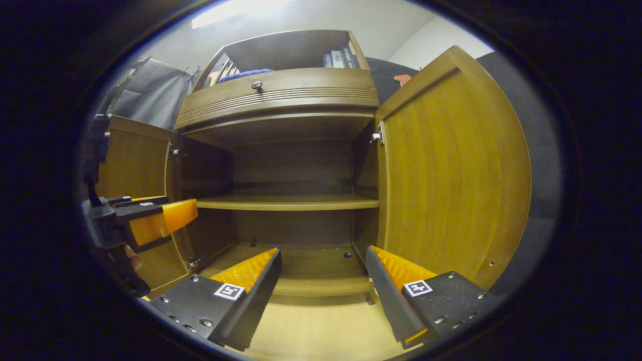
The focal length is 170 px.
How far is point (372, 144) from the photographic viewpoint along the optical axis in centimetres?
35.6

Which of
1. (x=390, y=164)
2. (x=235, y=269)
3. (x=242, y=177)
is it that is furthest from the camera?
(x=242, y=177)

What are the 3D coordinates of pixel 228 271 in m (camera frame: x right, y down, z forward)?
(-0.069, 0.074, 0.088)

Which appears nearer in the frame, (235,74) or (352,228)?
(235,74)

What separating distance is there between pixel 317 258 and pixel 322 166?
1.304 ft

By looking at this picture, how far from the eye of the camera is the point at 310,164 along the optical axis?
60.4 cm

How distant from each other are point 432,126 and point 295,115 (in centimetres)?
25.6

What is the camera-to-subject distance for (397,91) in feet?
0.665

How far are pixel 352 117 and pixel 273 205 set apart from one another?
274 millimetres

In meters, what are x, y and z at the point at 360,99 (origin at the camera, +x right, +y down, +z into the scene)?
(0.085, -0.208, 0.294)

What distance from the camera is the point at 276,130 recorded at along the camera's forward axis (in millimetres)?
414

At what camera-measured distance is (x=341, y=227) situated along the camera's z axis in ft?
2.155

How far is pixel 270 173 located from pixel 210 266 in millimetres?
452

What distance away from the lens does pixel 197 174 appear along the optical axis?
1.290 feet

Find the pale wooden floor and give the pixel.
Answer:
(321, 331)

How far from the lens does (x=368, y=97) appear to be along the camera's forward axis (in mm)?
296

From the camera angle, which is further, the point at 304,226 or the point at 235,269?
the point at 304,226

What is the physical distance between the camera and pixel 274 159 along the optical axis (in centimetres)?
59.5
